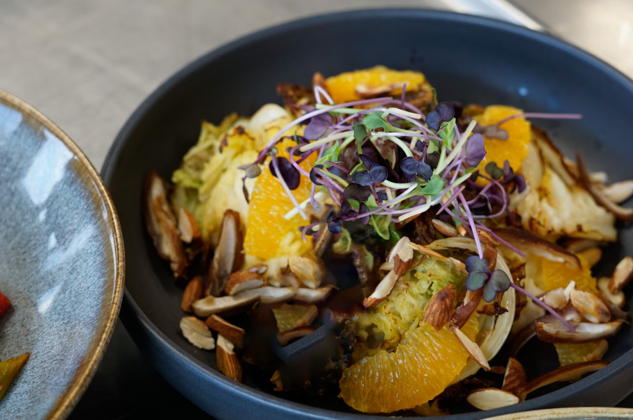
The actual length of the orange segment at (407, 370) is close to 49 millimeters.
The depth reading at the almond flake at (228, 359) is 295 millimeters.
